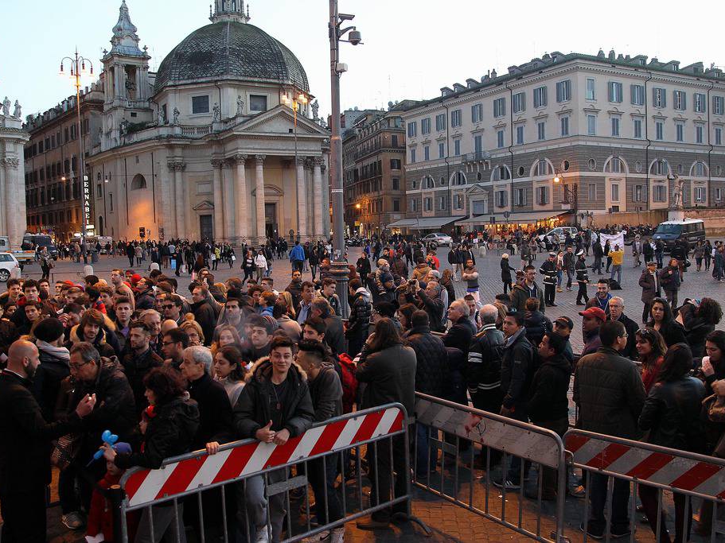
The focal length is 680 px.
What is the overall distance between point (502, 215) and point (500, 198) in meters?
2.36

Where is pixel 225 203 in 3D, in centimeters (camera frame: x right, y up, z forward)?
(-1124, 555, 5552)

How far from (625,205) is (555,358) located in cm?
6053

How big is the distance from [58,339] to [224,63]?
5607 centimetres

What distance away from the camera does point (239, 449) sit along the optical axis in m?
4.98

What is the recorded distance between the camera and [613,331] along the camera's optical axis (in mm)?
5575

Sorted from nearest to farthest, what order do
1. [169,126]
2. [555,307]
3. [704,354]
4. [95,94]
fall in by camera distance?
[704,354] → [555,307] → [169,126] → [95,94]

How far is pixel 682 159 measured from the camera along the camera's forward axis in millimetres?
66394

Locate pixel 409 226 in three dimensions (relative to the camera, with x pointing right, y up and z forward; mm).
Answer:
(5244, 4978, 75566)

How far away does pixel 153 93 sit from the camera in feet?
210

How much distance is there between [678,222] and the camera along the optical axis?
42.8 meters

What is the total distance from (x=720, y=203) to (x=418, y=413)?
72.8 meters

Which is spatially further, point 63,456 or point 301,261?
point 301,261

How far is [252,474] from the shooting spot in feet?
16.6

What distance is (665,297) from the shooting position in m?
19.8

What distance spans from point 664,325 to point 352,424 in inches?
168

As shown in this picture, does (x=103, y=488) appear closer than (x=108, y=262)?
Yes

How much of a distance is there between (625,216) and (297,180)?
2855 cm

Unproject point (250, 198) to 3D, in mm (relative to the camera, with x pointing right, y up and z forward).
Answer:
(-9229, 6020, 55619)

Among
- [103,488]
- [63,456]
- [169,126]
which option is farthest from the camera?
[169,126]

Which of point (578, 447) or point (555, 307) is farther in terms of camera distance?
point (555, 307)

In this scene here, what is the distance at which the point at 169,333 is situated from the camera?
21.3 feet

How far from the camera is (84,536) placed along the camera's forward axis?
18.9 ft
